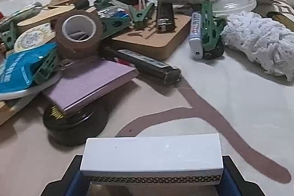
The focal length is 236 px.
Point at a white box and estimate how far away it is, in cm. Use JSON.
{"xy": [151, 155], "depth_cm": 10.1}
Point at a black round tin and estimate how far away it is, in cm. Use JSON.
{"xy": [75, 121], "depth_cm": 15.1}
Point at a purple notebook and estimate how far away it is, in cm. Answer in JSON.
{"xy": [90, 85], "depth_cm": 17.0}
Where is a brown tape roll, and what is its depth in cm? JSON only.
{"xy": [79, 35], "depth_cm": 19.3}
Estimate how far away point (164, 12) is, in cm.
23.9
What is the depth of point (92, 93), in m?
0.160
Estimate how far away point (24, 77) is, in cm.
17.1
